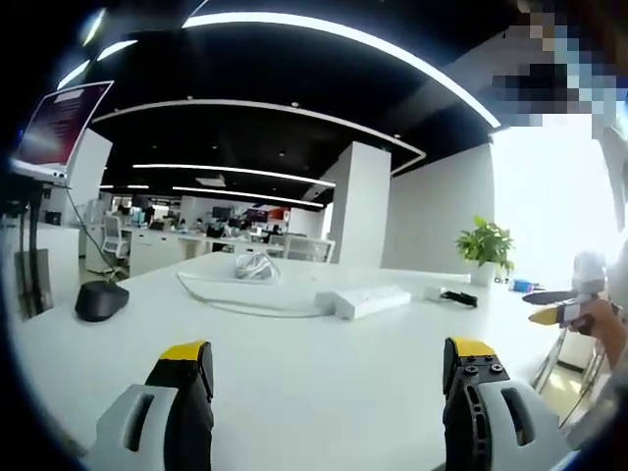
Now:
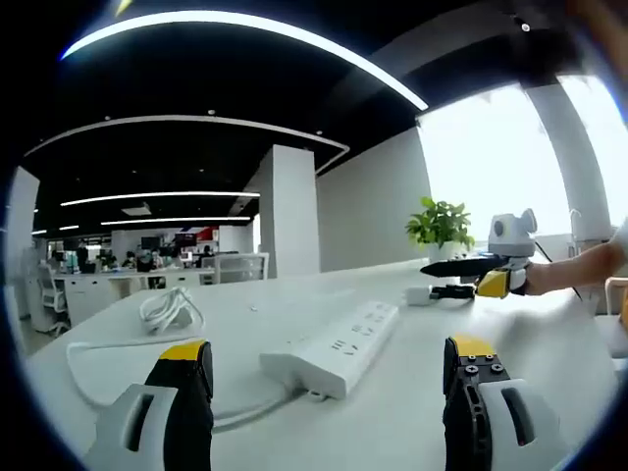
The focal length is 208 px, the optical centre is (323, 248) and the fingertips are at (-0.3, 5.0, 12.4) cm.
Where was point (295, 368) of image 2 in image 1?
[334, 300]
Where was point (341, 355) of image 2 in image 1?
[358, 298]
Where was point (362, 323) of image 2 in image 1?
[378, 292]
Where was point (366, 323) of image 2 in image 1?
[381, 293]
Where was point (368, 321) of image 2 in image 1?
[383, 292]
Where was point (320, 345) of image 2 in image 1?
[349, 293]
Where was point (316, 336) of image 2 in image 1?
[349, 289]
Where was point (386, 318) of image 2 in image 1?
[396, 294]
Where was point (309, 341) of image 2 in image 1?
[345, 290]
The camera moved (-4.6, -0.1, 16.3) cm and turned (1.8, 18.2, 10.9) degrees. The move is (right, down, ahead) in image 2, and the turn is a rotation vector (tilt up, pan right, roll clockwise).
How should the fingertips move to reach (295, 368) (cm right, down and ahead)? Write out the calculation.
Same point in image 1: (334, 300)
Lens distortion: too large to triangulate
Estimated depth ≈ 15.2 cm
Right of the camera ≈ -2.4 cm
Down from the camera ≈ 10.0 cm
From the fingertips = (right, down, depth) - fingertips = (-2.4, 10.0, 15.2) - (-0.3, 5.0, 12.4) = (-2.1, 5.0, 2.8) cm
Between the fingers? no
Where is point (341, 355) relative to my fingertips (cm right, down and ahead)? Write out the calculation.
Same point in image 1: (358, 298)
Lens distortion: too large to triangulate
Estimated depth ≈ 16.0 cm
Right of the camera ≈ 1.5 cm
Down from the camera ≈ 9.1 cm
From the fingertips = (right, down, depth) - fingertips = (1.5, 9.1, 16.0) - (-0.3, 5.0, 12.4) = (1.8, 4.1, 3.6) cm
Between the fingers? no
